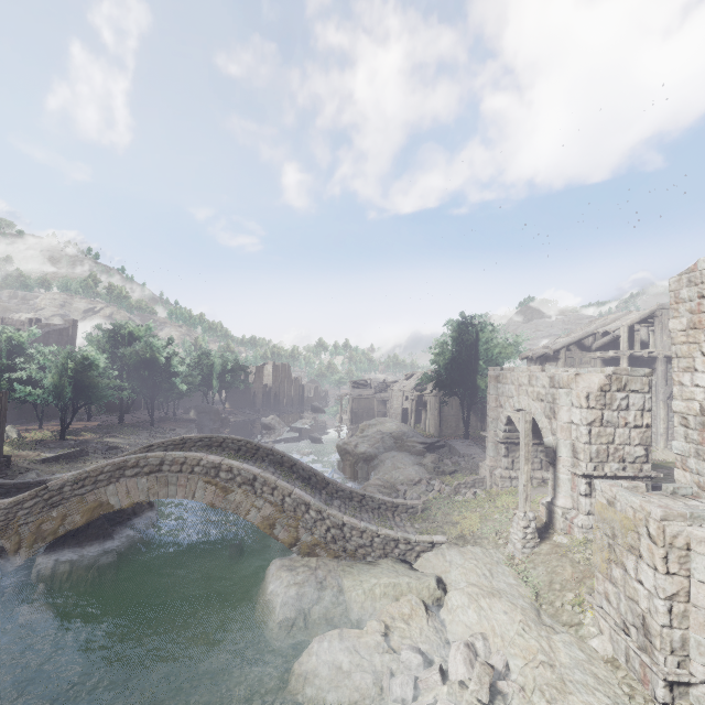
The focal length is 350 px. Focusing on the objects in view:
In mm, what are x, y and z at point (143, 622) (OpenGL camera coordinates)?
(-6755, -8751, -11406)

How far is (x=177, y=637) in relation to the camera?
10.8 meters

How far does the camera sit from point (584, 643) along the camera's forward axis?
8.59m

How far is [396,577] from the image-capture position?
1122cm

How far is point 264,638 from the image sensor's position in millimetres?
10562

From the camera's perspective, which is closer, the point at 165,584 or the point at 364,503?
the point at 165,584

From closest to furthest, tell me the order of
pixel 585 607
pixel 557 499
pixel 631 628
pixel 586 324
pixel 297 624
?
pixel 631 628 → pixel 585 607 → pixel 297 624 → pixel 557 499 → pixel 586 324

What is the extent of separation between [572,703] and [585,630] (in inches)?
96.3

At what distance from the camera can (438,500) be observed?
59.1ft

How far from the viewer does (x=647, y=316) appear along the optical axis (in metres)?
22.4

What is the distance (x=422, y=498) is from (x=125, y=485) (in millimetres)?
14234

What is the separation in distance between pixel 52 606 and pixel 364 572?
33.8 ft

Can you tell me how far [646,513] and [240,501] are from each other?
12.0 meters

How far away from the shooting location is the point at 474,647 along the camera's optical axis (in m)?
8.96

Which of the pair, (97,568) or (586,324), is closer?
(97,568)

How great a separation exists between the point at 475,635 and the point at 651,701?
358 centimetres

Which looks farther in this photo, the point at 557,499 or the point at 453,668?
the point at 557,499

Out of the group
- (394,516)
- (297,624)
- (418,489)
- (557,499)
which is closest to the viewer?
(297,624)

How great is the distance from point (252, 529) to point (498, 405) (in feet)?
47.4

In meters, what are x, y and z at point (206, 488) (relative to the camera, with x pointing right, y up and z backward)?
(-5.44, -5.07, -13.13)

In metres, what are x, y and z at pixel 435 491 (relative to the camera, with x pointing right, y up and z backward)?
(4.63, -7.75, -19.61)

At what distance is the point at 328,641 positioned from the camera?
9.20m

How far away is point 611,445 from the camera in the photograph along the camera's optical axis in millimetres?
12586
